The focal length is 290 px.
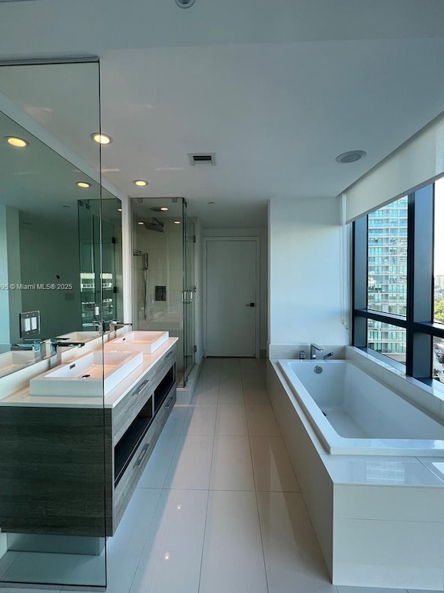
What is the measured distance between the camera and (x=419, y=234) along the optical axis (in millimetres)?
2213

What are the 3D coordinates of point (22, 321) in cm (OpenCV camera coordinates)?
(-113, 14, 162)

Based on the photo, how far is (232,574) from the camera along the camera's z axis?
1414 millimetres

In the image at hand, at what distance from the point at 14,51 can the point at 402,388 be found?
3.23 m

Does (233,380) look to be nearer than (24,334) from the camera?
No

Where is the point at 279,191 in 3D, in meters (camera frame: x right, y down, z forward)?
(0.62, -1.13, 3.04)

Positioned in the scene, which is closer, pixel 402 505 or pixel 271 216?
pixel 402 505

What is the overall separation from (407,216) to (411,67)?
128 cm

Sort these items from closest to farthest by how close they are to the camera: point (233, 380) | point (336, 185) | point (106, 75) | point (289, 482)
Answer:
point (106, 75)
point (289, 482)
point (336, 185)
point (233, 380)

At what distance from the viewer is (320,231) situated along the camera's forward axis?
3.31 metres

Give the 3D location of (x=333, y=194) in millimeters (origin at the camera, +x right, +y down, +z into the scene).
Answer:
(1242, -1138, 3178)

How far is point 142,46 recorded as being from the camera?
1188 millimetres

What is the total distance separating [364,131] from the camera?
184 cm

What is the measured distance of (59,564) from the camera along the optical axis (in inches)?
58.5

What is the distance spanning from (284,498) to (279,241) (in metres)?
2.44

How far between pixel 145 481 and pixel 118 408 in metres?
0.87

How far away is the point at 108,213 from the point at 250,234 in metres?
2.92

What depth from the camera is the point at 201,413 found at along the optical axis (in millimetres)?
3084

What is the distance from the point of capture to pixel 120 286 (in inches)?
121

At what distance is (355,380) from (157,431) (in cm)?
200

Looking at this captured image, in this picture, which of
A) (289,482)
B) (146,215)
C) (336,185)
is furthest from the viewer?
(146,215)

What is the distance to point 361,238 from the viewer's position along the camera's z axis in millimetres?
3243

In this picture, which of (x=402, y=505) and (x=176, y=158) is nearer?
(x=402, y=505)
